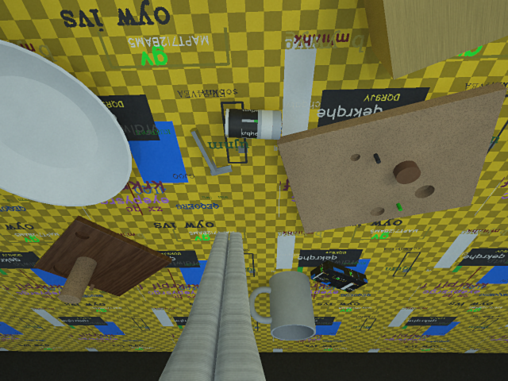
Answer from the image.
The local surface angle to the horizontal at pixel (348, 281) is 1°.
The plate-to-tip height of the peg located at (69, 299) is 6.0 cm.
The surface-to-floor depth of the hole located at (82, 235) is 0.4 cm.
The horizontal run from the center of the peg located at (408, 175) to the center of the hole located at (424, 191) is 4.8 cm.
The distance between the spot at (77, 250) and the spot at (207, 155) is 27.7 cm.
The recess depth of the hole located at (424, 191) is 1.1 cm.
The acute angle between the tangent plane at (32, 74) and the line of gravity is 66°.
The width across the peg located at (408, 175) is 2.4 cm.
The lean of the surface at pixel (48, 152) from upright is 90°.
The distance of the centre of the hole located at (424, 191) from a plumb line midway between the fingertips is 23.2 cm.
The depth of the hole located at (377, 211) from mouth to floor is 0.6 cm.
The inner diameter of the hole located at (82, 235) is 1.8 cm.
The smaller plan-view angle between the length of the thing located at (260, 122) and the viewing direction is 88°.
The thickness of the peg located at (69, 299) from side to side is 2.9 cm.
